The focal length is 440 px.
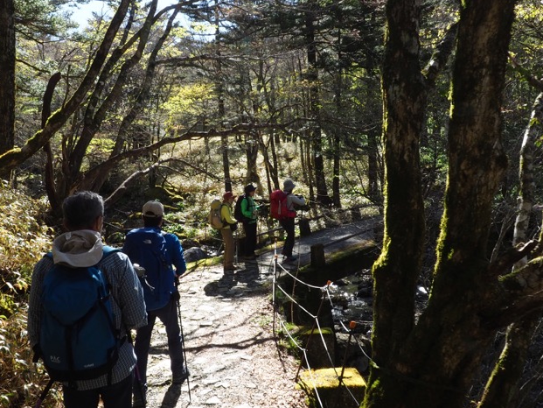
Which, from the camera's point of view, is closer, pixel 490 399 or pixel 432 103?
pixel 490 399

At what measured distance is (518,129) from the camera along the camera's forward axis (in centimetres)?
1163

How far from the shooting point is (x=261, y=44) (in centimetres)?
1674

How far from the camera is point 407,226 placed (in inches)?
130

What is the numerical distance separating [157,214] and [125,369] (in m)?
2.33

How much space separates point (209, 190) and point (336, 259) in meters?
13.8

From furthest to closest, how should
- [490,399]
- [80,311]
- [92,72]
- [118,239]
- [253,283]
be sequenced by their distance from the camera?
1. [118,239]
2. [253,283]
3. [92,72]
4. [490,399]
5. [80,311]

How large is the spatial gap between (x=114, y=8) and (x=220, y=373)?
8.02 m

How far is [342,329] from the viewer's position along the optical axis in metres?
10.5

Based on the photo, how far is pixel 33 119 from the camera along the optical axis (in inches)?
762

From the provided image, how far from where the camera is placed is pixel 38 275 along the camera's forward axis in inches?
106

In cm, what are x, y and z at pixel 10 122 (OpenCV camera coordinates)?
(-441, -137, 726)

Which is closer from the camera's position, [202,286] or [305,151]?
[202,286]

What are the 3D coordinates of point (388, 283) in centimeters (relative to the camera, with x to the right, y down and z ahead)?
(88, 60, 332)

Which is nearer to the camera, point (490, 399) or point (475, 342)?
point (475, 342)

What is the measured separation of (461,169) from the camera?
2775mm

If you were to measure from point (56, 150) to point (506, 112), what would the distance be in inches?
598

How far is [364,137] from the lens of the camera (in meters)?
14.1

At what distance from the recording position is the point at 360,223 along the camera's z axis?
1610 cm

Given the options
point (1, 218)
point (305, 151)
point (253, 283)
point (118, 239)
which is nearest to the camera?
point (1, 218)

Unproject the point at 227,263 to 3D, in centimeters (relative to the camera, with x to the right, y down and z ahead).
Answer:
(-111, 150, 1100)

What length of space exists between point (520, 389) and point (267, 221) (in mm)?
12821

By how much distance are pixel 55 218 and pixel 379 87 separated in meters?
11.7
